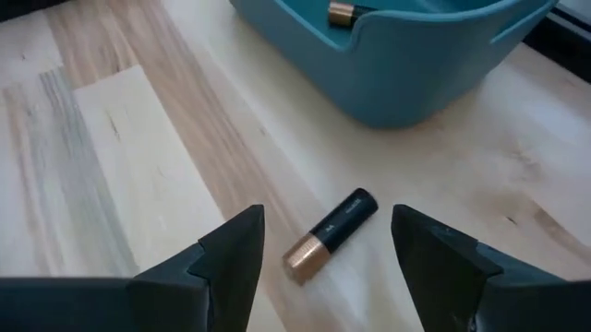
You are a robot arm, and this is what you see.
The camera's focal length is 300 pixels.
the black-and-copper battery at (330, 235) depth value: 130mm
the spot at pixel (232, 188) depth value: 152mm
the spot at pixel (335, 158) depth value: 160mm
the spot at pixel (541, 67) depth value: 188mm
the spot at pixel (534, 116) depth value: 169mm
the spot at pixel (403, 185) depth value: 151mm
